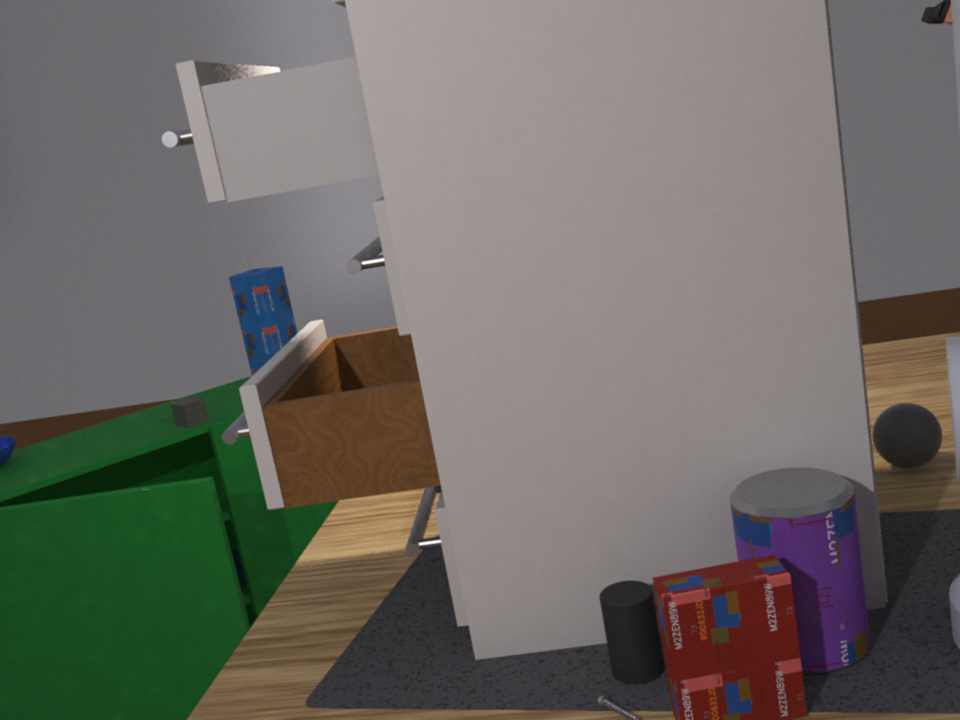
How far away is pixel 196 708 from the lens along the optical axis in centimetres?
75.3

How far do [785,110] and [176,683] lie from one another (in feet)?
4.116

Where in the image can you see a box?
(731,642)

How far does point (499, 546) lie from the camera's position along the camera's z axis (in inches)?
28.61

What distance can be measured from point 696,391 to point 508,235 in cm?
15.7

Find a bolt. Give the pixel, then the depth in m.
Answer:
[616,708], 0.651 m

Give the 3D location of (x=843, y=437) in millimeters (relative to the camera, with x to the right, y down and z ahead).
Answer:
(234, 50, 692)

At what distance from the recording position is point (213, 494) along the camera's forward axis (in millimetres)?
1473

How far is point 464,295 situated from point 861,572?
29.8cm

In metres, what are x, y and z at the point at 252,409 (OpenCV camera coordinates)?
(-0.156, 0.034, 0.738)

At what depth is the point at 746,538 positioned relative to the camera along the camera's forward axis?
2.143 ft

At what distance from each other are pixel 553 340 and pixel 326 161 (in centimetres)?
18.7

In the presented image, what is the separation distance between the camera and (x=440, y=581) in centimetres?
88.4

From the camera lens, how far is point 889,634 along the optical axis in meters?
0.685

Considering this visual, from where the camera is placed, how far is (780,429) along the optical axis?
2.277 ft

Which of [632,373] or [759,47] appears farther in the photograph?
[632,373]

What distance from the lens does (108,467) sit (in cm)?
193.1

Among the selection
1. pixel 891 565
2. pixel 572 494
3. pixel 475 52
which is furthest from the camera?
pixel 891 565

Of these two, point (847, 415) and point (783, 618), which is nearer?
point (783, 618)
